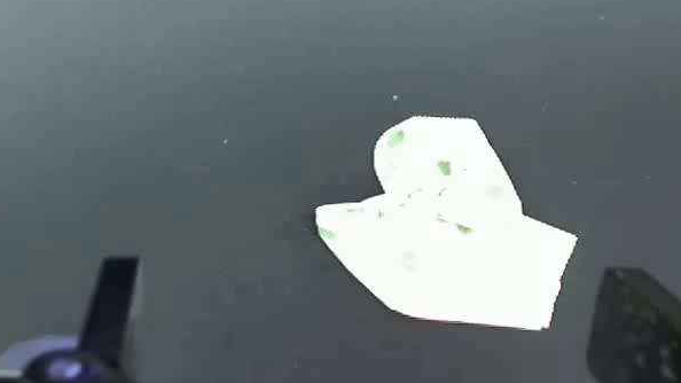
> distance camera the towel @ [444, 252]
Tell me briefly.
Approximately 616 millimetres.
> is the camera less than 1000 millimetres away from the spot at pixel [151, 282]
Yes.
> Depth estimate for the spot at pixel [578, 210], please. Tell me briefly.
Approximately 618 millimetres.
> Depth of the spot at pixel [139, 100] from the viewer? Tell me briefly.
Around 577 millimetres.
> Tell me the distance from the viewpoint to the spot at pixel [665, 180]. Tell me briefly.
About 620 millimetres from the camera.
> Does the gap between the lens and the spot at pixel [587, 380] exceed 1200 millimetres?
No.
> What distance is there between the spot at pixel [292, 342] and the spot at pixel [578, 210]? Tell me briefly.
Best guess: 221 millimetres.
